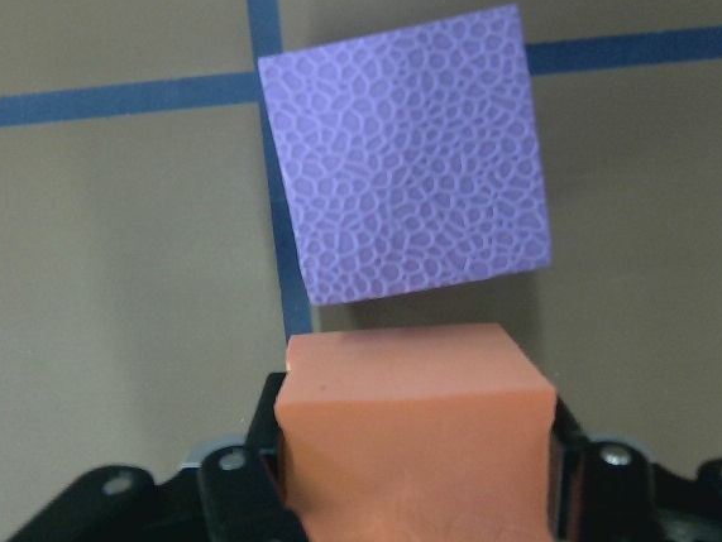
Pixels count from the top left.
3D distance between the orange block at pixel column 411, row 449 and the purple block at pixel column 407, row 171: 6.2 cm
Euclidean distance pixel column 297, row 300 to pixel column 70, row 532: 12.5 cm
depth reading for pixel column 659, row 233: 20.0 cm
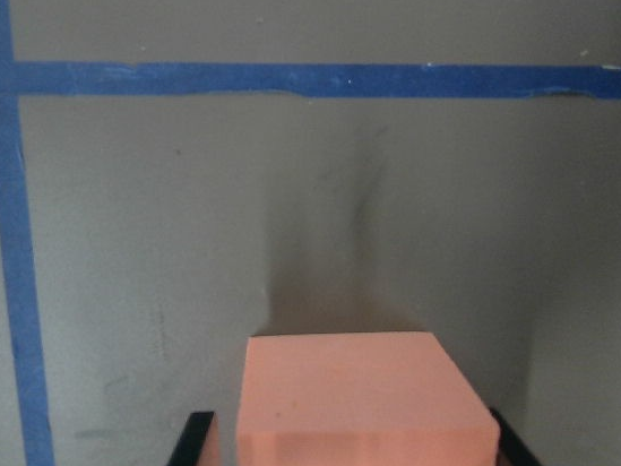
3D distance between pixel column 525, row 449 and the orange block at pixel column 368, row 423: 3.9 cm
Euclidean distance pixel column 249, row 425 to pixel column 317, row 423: 1.6 cm
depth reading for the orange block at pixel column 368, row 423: 12.2 cm
